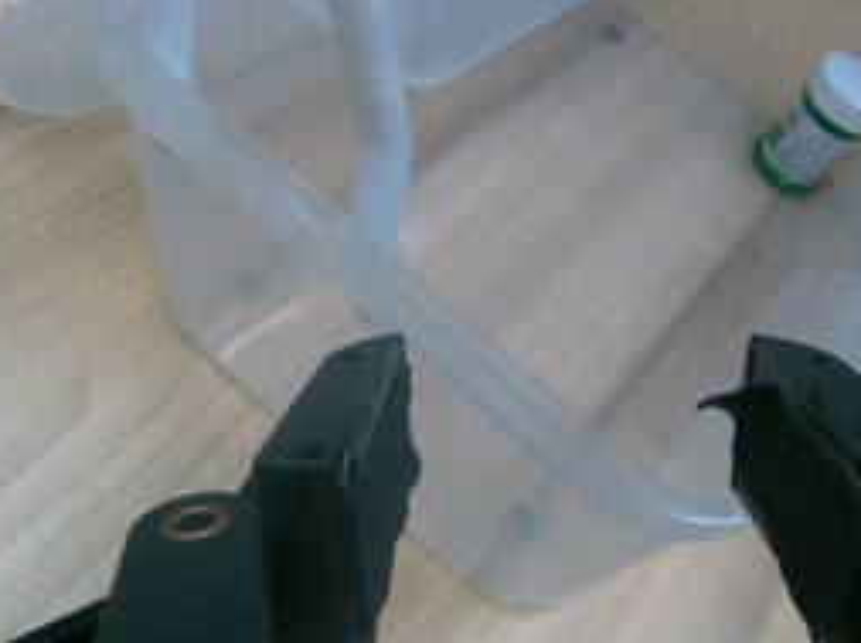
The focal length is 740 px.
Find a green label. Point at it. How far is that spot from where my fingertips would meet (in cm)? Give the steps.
Where the fingertips would meet: at (583, 453), depth ≈ 11.4 cm
Green label: at (825, 124), depth ≈ 33.9 cm
Forward = object depth - fingertip depth = 33.9 - 11.4 = 22.5 cm
Right of the fingertips ≈ 13.1 cm
Down from the fingertips ≈ -13.7 cm
Total distance = sqrt(forward^2 + right^2 + down^2) = sqrt(22.5^2 + 13.1^2 + (-13.7)^2) = 29.4 cm
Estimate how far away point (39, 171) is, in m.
0.244
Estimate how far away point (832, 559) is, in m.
0.084
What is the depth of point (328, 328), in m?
0.179
